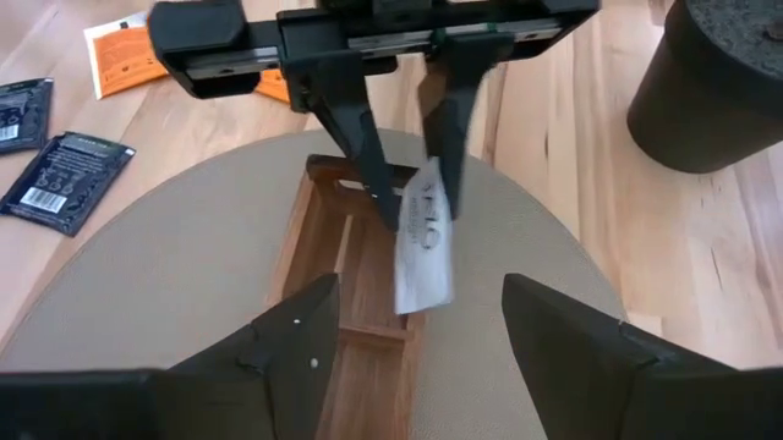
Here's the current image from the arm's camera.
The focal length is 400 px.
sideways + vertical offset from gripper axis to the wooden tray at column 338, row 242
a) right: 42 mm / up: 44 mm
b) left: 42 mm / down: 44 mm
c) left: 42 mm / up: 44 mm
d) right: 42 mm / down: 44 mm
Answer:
b)
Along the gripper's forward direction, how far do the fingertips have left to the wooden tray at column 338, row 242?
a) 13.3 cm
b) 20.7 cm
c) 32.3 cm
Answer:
a)
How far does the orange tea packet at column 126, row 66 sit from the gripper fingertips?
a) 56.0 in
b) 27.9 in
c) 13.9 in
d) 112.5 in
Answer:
c)
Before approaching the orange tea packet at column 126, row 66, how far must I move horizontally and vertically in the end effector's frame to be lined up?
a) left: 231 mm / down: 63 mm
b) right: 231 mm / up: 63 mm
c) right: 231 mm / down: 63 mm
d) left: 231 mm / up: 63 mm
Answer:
d)
